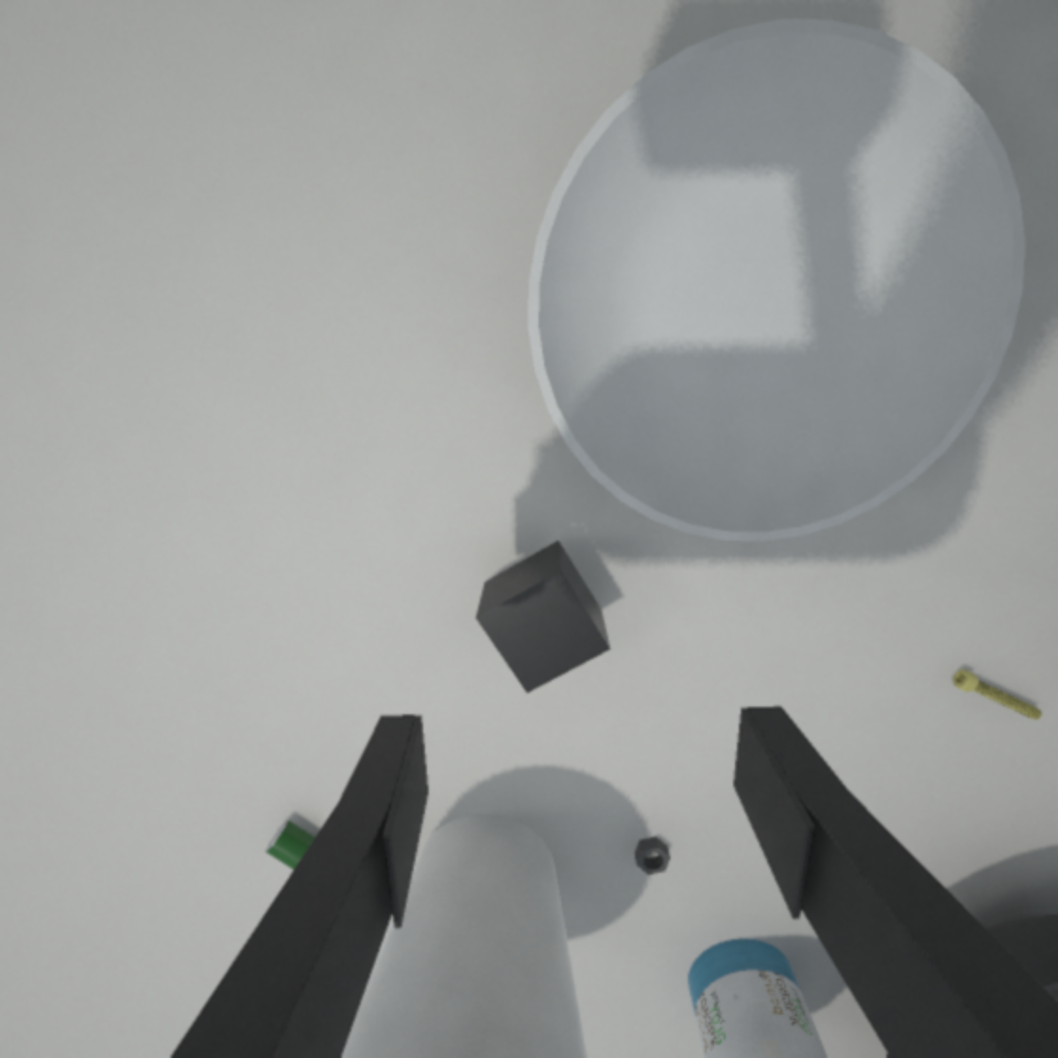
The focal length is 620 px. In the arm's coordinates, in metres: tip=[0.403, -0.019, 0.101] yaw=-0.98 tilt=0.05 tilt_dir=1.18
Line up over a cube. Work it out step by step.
Cube: at (543, 618)
Where the gripper would land: (567, 612)
Offset right in the image ≈ -0.008 m
Offset up in the image ≈ -0.003 m
Image right, in the arm's axes = (cos(yaw), sin(yaw)) = (cos(-0.98), sin(-0.98)) = (0.557, -0.830)
Image up, in the arm's axes = (-sin(yaw), cos(yaw)) = (0.830, 0.557)
Move = offset right * image right + offset up * image up = -0.008 * (0.557, -0.830) + (-0.003) * (0.830, 0.557) = (-0.007, 0.005) m
Goal = tip + move = (0.403, -0.019) + (-0.007, 0.005) = (0.396, -0.014) m
Length of the move = sqrt((-0.007)^2 + 0.005^2) = 0.009 m
Already lined up (within 0.02 m)? 0.009 < 0.02, so yes
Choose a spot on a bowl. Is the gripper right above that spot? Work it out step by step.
Bowl: at (777, 280)
Where the gripper would land: (567, 612)
Offset right in the image ≈ 0.068 m
Offset up in the image ≈ 0.101 m
Image right, in the arm's axes = (cos(yaw), sin(yaw)) = (cos(-0.98), sin(-0.98)) = (0.557, -0.830)
Image up, in the arm's axes = (-sin(yaw), cos(yaw)) = (0.830, 0.557)
Move = offset right * image right + offset up * image up = 0.068 * (0.557, -0.830) + 0.101 * (0.830, 0.557) = (0.122, 0.000) m
Goal = tip + move = (0.403, -0.019) + (0.122, 0.000) = (0.525, -0.019) m
Length of the move = sqrt(0.122^2 + 0.000^2) = 0.122 m
Lined up (within 0.02 m)? 0.122 >= 0.02, so no
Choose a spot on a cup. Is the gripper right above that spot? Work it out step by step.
Cup: at (475, 955)
Where the gripper would land: (567, 612)
Offset right in the image ≈ -0.031 m
Offset up in the image ≈ -0.100 m
Image right, in the arm's axes = (cos(yaw), sin(yaw)) = (cos(-0.98), sin(-0.98)) = (0.557, -0.830)
Image up, in the arm's axes = (-sin(yaw), cos(yaw)) = (0.830, 0.557)
Move = offset right * image right + offset up * image up = -0.031 * (0.557, -0.830) + (-0.100) * (0.830, 0.557) = (-0.100, -0.030) m
Goal = tip + move = (0.403, -0.019) + (-0.100, -0.030) = (0.303, -0.049) m
Length of the move = sqrt((-0.100)^2 + (-0.030)^2) = 0.104 m
Lined up (within 0.02 m)? 0.104 >= 0.02, so no
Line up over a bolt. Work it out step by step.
Bolt: at (994, 694)
Where the gripper would land: (567, 612)
Offset right in the image ≈ 0.164 m
Offset up in the image ≈ -0.048 m
Image right, in the arm's axes = (cos(yaw), sin(yaw)) = (cos(-0.98), sin(-0.98)) = (0.557, -0.830)
Image up, in the arm's axes = (-sin(yaw), cos(yaw)) = (0.830, 0.557)
Move = offset right * image right + offset up * image up = 0.164 * (0.557, -0.830) + (-0.048) * (0.830, 0.557) = (0.052, -0.163) m
Goal = tip + move = (0.403, -0.019) + (0.052, -0.163) = (0.455, -0.182) m
Length of the move = sqrt(0.052^2 + (-0.163)^2) = 0.171 m
Already lined up (within 0.02 m)? 0.171 >= 0.02, so no
